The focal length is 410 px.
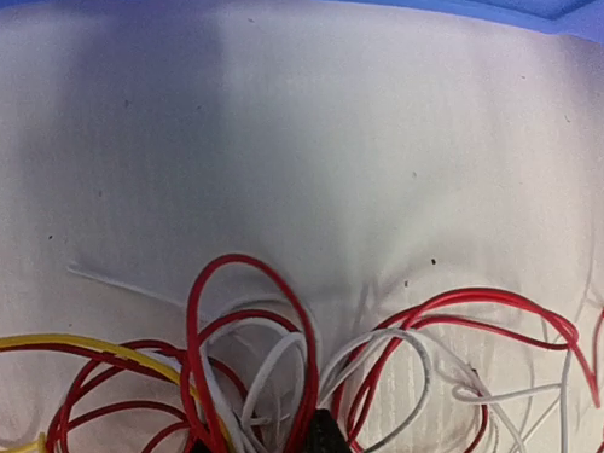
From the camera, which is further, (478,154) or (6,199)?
(478,154)

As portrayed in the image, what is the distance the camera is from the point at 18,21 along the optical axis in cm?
8.7

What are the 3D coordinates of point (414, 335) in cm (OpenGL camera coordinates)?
(3.2, -3.0, -11.0)

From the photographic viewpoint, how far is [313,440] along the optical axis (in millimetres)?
83

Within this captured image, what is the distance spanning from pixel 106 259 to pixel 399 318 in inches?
3.09

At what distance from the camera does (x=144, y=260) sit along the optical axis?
96 mm

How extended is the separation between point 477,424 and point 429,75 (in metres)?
0.110

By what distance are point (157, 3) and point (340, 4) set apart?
0.167 ft

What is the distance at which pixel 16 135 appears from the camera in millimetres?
89

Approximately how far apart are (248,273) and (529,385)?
0.338 feet

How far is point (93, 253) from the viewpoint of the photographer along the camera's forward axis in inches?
3.69

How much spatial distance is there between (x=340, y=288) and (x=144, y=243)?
0.167 feet

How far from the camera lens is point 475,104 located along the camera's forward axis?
11.3 cm

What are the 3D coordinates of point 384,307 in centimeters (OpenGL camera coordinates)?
(2.2, -2.2, -10.8)

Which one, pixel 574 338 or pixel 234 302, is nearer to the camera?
pixel 234 302

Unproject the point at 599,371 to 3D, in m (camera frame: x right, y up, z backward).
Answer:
(0.119, -0.057, -0.127)

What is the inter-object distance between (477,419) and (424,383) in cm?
2.7

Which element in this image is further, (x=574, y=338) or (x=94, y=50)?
(x=574, y=338)

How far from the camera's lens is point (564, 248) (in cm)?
12.1

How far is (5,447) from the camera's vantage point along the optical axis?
8.8cm

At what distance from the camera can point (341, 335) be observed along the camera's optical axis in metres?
0.106
